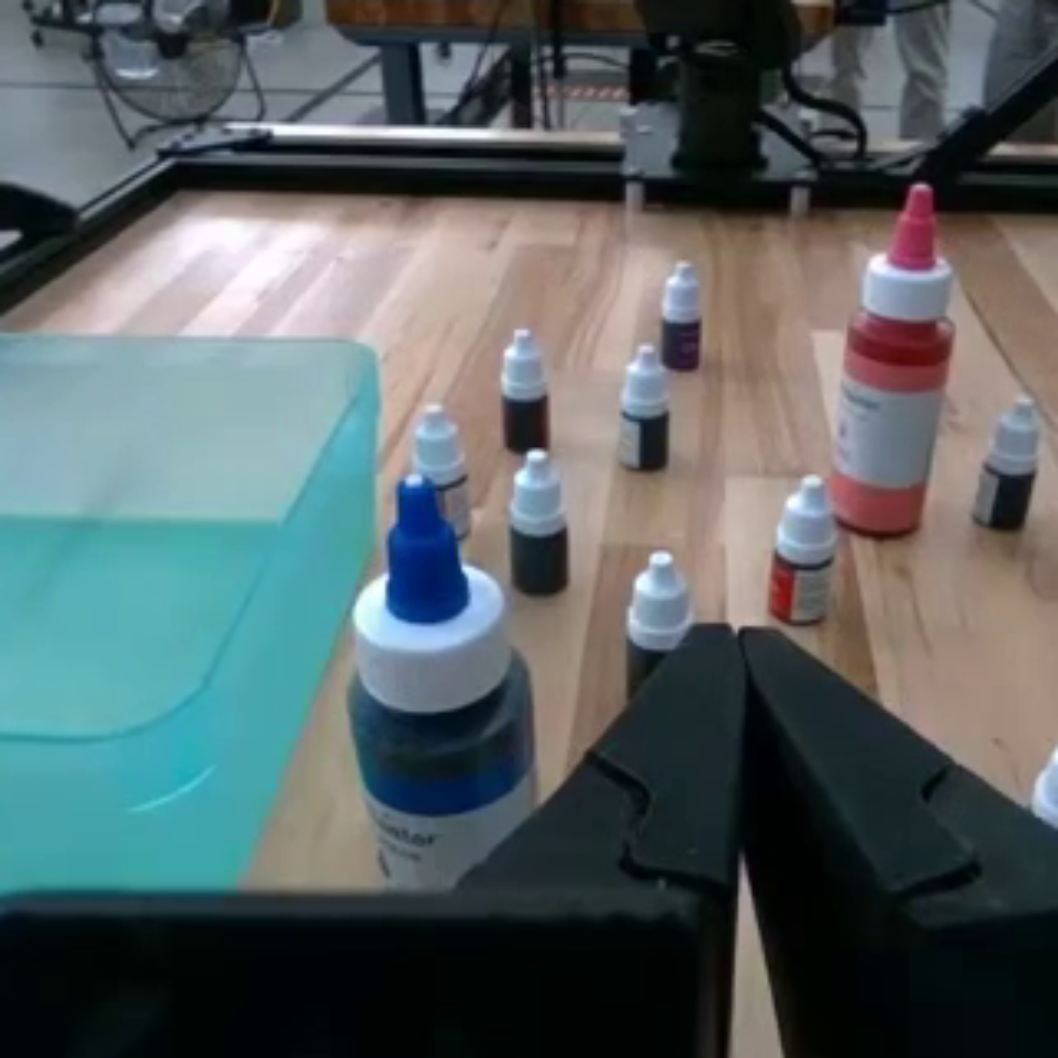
Input: To pan the camera from the blue-capped bottle at pixel (443,720) toward the red-topped bottle at pixel (898,344), which way should it turn, right or left?
(A) left (B) right
Output: (B) right
Input: To check whether a tray fits between them, you run a ruler from the blue-capped bottle at pixel (443,720) toward the red-topped bottle at pixel (898,344). Which way in the picture does it point, left or right?
(A) left (B) right
Output: (B) right
Input: Using a depth slice that isolates whichever of the red-topped bottle at pixel (898,344) and the blue-capped bottle at pixel (443,720) is nearer, would the slice contain the blue-capped bottle at pixel (443,720)?
(A) no (B) yes
Output: (B) yes
